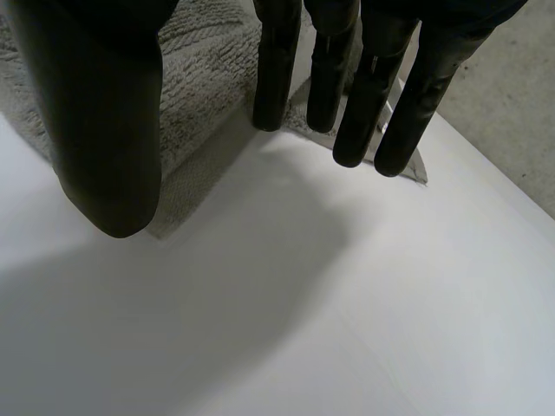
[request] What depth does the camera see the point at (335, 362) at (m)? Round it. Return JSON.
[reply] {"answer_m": 0.13}
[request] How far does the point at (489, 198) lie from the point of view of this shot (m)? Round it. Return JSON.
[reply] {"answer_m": 0.39}
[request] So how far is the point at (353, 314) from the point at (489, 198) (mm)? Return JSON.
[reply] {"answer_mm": 322}
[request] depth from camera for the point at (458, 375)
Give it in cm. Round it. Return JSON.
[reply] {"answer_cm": 16}
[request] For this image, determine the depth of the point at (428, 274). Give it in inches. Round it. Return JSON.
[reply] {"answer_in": 8}
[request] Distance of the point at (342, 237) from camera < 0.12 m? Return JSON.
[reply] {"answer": false}
